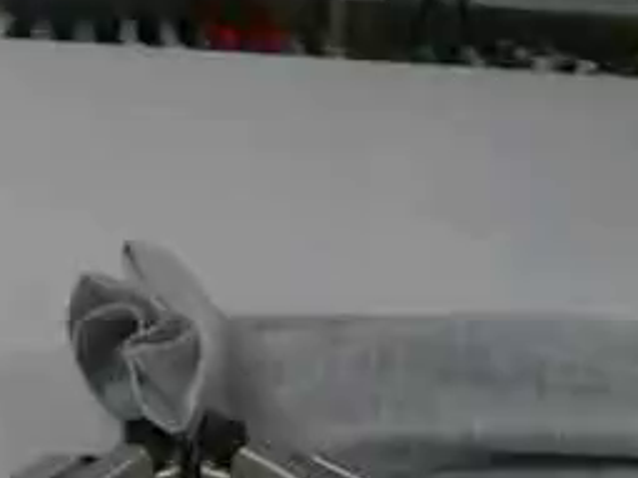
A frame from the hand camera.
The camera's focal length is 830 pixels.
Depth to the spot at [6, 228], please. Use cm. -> approximately 31.2 centimeters
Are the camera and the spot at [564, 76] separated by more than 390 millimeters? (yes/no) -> yes
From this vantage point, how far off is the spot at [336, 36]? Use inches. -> approximately 60.6 inches
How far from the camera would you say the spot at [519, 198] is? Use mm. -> approximately 436 millimeters
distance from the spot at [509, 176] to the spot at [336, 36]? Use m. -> approximately 1.134 meters
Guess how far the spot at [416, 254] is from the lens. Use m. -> approximately 0.360 meters
